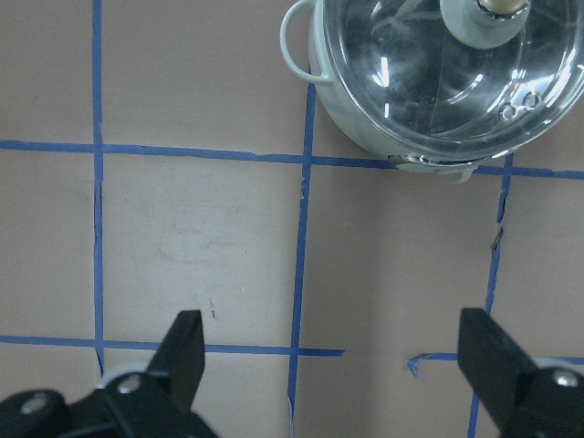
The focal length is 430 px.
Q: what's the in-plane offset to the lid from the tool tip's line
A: Right: 14 centimetres, then up: 10 centimetres
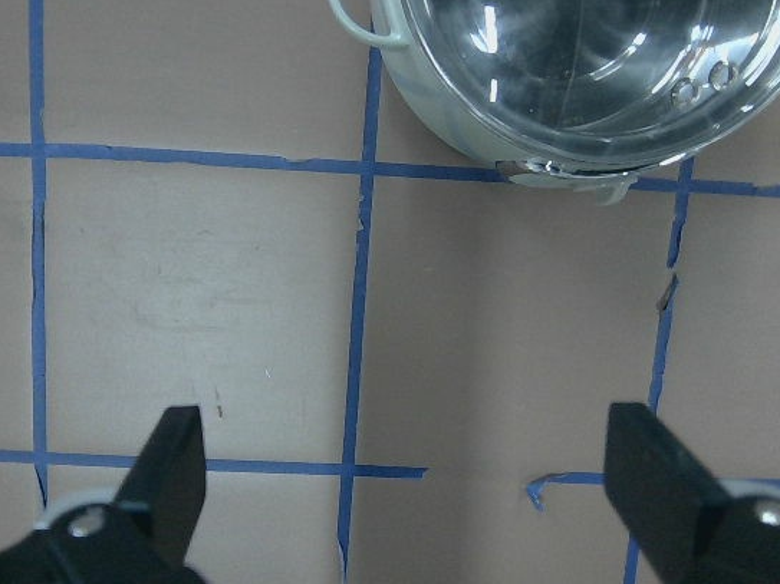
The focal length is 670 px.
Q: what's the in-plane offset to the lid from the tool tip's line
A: Right: 14 centimetres, then up: 10 centimetres
